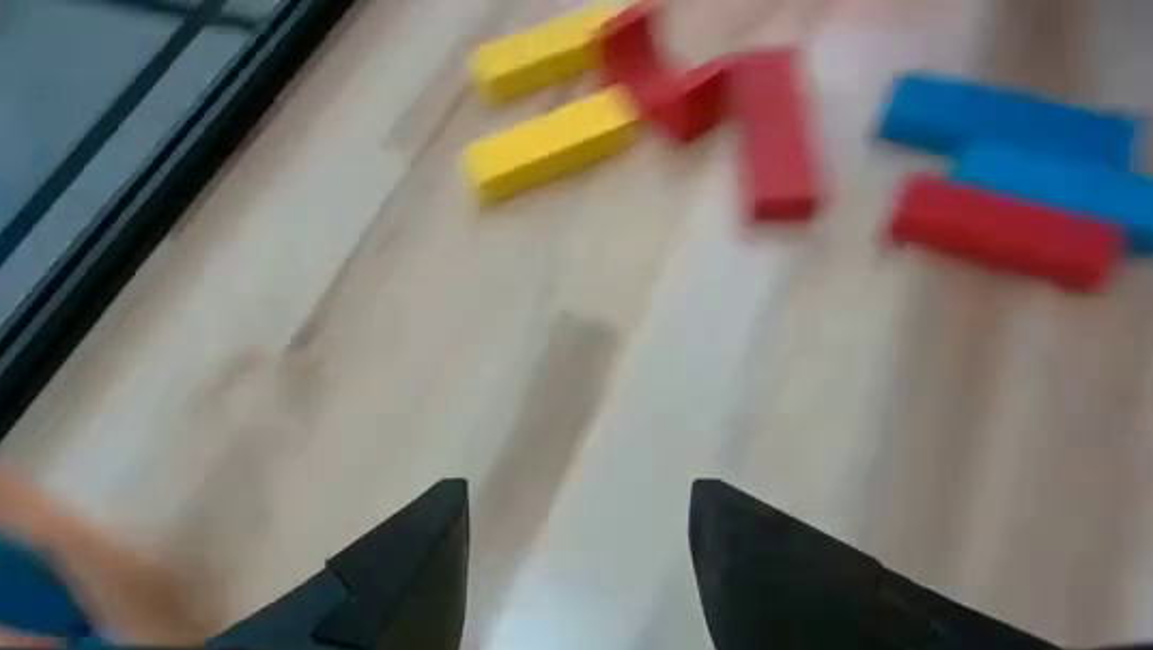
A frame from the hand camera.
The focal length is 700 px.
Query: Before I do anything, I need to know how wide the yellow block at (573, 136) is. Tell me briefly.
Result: Approximately 1.1 inches.
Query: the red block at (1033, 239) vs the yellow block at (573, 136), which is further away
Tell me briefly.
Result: I'd go with the yellow block.
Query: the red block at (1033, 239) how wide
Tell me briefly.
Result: That'd be about 1.1 inches.
